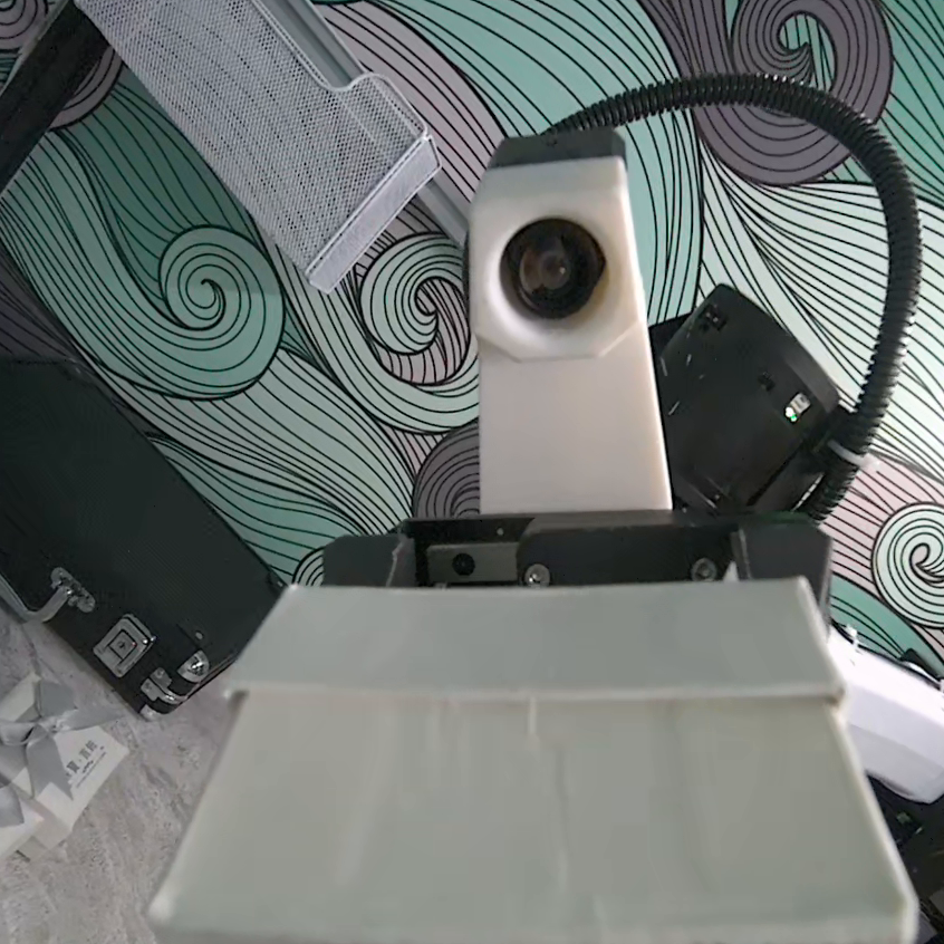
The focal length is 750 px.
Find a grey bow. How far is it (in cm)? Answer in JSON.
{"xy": [22, 747], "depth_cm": 40.2}
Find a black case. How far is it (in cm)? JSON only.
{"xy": [60, 500], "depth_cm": 52.9}
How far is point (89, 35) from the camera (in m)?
0.665
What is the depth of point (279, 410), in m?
0.732
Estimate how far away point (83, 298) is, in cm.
72.6
